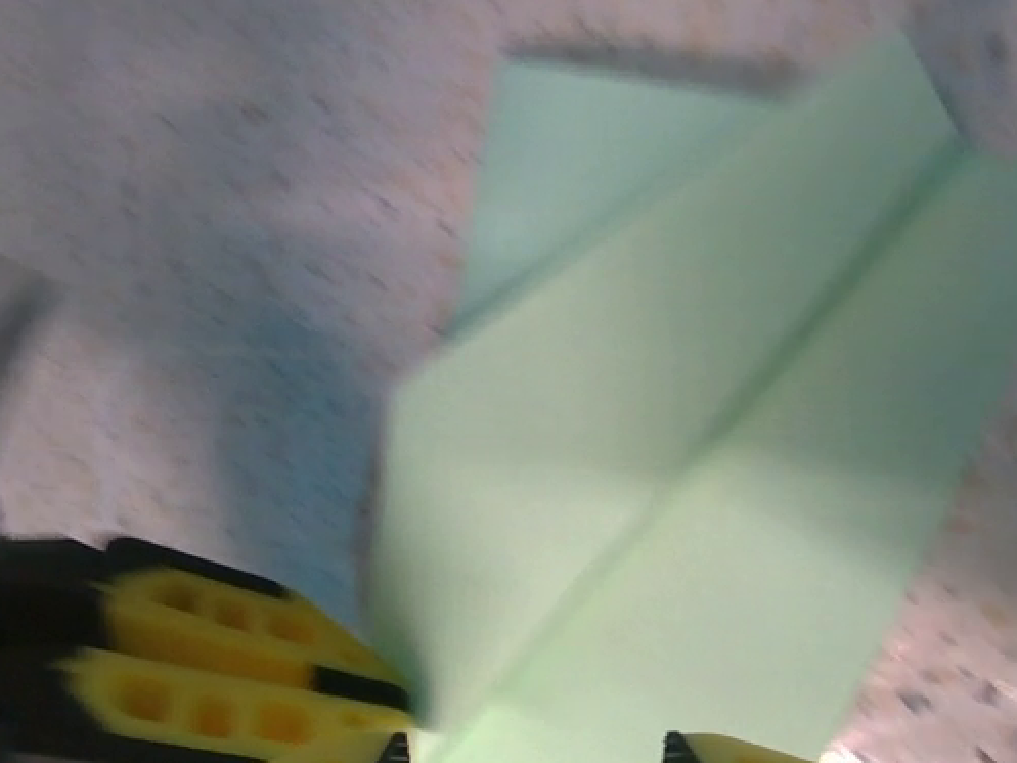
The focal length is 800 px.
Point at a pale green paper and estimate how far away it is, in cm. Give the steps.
Pixel: (537, 440)
Edges: (373, 631), (871, 47)
Size in pixels = √((871 - 373)² + (631 - 47)²) = 768 px
Physical size ≈ 14.3 cm
Depth = focal length × physical size / size in pixels = 800 × 14.3 / 768 = 14.9 cm
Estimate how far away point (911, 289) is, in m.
0.109
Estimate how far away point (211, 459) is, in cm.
22.3
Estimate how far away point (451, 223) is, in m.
0.157
